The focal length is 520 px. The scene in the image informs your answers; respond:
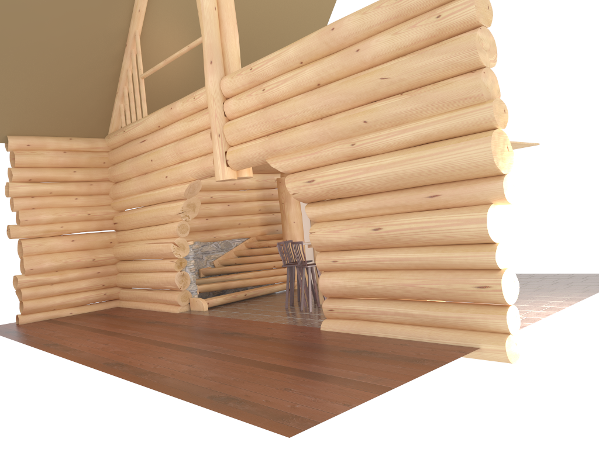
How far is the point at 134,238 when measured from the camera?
505 inches

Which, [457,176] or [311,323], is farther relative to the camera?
[311,323]

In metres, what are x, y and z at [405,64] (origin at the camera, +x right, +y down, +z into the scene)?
(1.33, -2.02, 6.51)

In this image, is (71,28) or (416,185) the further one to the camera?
(71,28)

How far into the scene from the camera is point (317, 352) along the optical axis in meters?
6.53

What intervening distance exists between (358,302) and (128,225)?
7650mm

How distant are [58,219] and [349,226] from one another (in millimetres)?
8381

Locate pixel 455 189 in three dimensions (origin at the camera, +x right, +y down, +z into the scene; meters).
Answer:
(1.87, -0.42, 6.23)

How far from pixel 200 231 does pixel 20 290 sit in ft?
14.5

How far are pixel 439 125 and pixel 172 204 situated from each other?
6.82 meters

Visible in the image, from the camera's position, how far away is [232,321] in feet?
30.8

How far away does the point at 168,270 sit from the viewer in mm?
11506

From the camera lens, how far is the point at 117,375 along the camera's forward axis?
6.38 meters

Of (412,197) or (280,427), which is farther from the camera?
(412,197)

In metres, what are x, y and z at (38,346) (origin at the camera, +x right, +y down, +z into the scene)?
(-4.46, 2.10, 8.87)

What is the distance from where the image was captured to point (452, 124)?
6127mm

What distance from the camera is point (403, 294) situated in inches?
267

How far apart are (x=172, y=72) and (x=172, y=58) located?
264 cm

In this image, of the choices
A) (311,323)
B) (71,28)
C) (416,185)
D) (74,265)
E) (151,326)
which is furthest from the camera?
(74,265)

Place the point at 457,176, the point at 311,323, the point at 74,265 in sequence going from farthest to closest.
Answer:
the point at 74,265 > the point at 311,323 > the point at 457,176

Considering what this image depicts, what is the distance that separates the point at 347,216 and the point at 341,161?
0.81m

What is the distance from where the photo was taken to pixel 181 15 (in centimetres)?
1278

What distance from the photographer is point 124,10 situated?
11904mm
